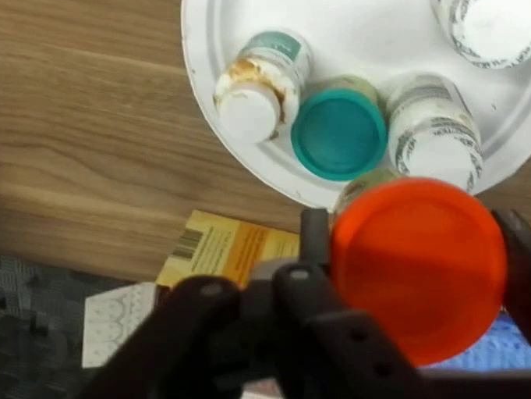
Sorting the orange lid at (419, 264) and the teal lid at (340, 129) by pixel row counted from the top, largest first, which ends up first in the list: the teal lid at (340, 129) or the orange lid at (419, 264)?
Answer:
the orange lid
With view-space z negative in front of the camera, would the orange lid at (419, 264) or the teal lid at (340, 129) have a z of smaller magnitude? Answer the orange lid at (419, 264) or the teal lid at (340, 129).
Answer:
the orange lid
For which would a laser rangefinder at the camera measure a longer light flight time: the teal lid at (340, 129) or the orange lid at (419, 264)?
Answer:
the teal lid
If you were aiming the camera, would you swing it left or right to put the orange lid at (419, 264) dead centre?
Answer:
right
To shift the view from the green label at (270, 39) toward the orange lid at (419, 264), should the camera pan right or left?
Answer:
right
